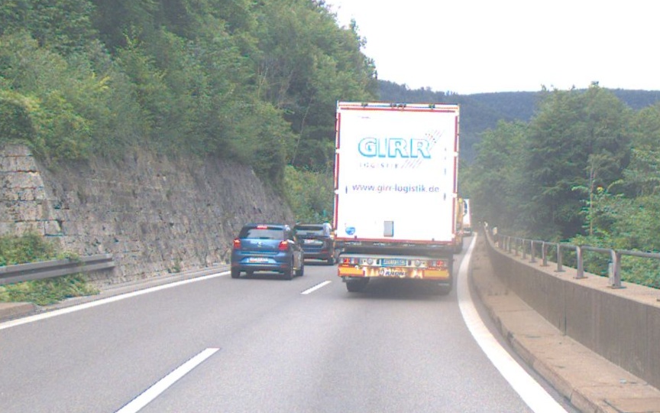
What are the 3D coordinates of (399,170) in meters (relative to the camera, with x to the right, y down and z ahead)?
(1.42, -0.69, 24.95)

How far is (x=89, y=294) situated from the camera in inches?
1002

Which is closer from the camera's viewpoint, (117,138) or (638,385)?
(638,385)

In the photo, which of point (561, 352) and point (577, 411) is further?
point (561, 352)

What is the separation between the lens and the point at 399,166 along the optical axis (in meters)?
24.9

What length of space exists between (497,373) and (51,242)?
49.0ft

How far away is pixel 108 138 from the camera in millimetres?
32857

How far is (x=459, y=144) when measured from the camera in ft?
81.9

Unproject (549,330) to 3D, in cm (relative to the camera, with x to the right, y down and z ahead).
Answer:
(305, 164, 1708)

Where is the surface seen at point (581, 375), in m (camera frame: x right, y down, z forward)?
(2.44, 1.55, 11.89)

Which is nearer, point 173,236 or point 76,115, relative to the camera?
point 76,115

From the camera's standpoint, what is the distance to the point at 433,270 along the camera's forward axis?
82.2ft

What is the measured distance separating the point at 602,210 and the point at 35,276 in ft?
126

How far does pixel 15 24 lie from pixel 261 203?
23.7m

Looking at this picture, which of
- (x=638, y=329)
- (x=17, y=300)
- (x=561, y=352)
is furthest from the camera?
(x=17, y=300)

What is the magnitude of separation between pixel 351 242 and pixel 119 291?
231 inches

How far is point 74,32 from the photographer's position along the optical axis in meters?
35.2

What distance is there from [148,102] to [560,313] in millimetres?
22949

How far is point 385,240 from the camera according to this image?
25.0 meters

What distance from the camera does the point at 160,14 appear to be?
168 ft

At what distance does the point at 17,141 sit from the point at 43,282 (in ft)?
12.7

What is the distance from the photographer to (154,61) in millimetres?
41611

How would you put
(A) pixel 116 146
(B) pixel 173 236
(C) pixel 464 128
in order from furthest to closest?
(B) pixel 173 236 > (A) pixel 116 146 > (C) pixel 464 128
